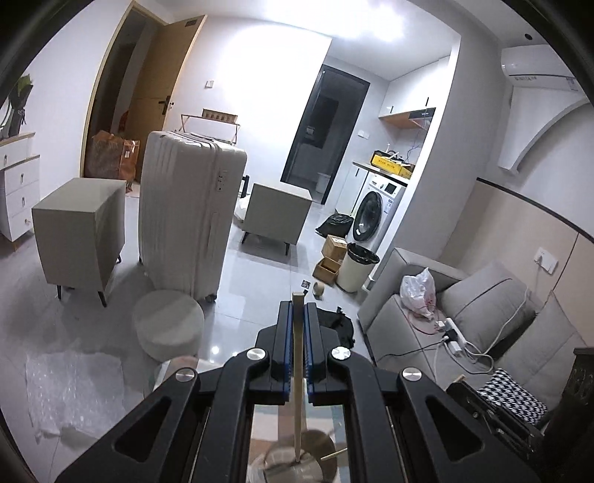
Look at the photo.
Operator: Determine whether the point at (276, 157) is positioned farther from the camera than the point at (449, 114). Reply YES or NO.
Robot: YES.
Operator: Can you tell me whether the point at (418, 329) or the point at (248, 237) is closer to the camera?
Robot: The point at (418, 329).
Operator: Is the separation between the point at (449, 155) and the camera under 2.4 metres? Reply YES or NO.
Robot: YES.
